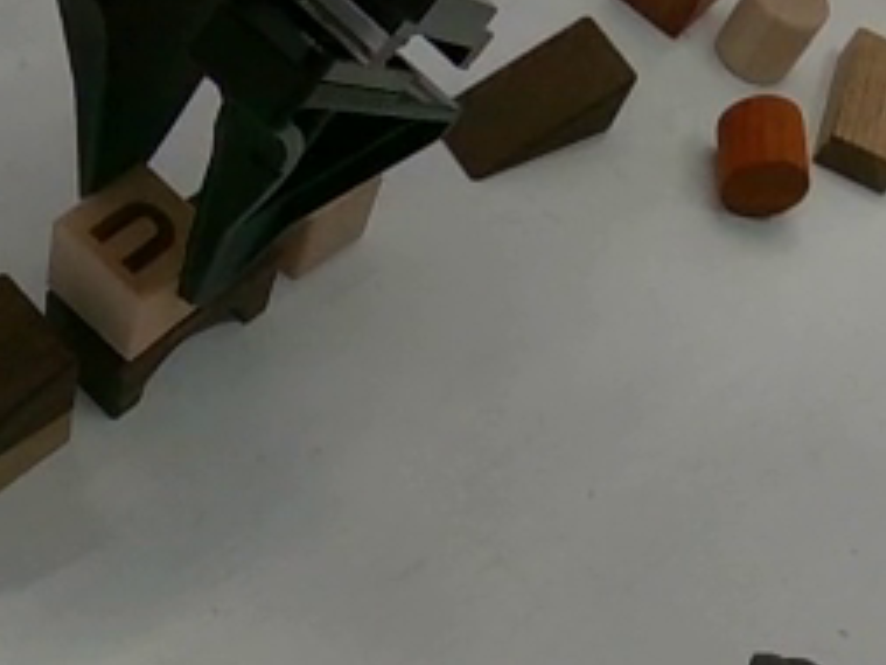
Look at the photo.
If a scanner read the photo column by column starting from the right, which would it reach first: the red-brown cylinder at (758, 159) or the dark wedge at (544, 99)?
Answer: The red-brown cylinder.
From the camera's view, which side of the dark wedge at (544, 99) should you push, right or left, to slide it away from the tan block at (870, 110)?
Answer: Right.
